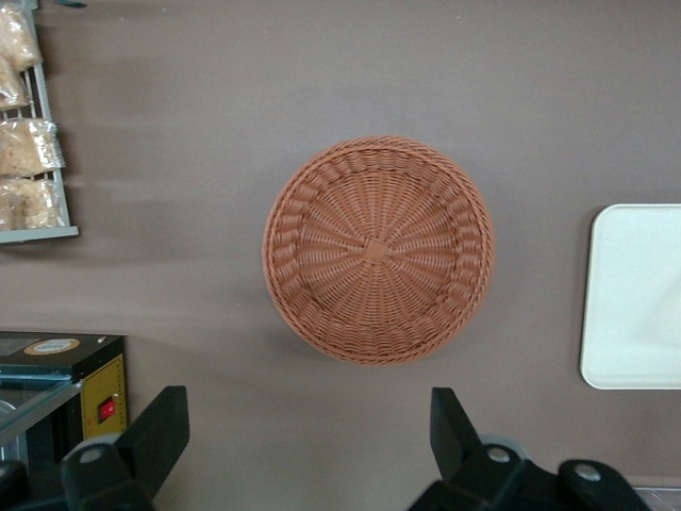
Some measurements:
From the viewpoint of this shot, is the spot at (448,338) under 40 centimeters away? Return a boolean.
false
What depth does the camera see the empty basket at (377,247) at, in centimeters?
Close to 56.2 centimeters.
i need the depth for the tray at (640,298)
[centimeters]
57.9 centimeters, roughly.
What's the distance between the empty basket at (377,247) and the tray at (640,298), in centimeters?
It comes to 38.0 centimeters.
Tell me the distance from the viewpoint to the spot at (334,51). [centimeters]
About 54.1 centimeters from the camera.
